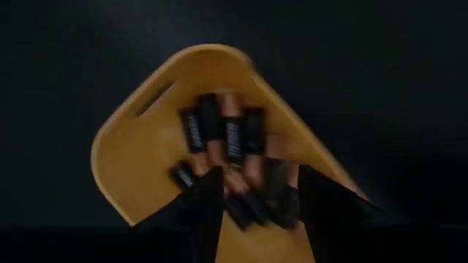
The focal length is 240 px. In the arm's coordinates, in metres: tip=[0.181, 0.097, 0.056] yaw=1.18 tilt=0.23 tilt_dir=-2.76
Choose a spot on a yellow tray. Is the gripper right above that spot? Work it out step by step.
Yellow tray: at (140, 161)
Where the gripper would land: (264, 144)
Error right in the image: about -0.078 m
Error up in the image: about -0.008 m
Image right, in the arm's axes = (cos(yaw), sin(yaw)) = (cos(1.18), sin(1.18)) = (0.381, 0.925)
Image up, in the arm's axes = (-sin(yaw), cos(yaw)) = (-0.925, 0.381)
Move = error right * image right + error up * image up = -0.078 * (0.381, 0.925) + (-0.008) * (-0.925, 0.381) = (-0.022, -0.075) m
New position = tip + move = (0.181, 0.097) + (-0.022, -0.075) = (0.159, 0.022) m
Length of the move = sqrt((-0.022)^2 + (-0.075)^2) = 0.078 m
Lined up (within 0.02 m)? 0.078 >= 0.02, so no
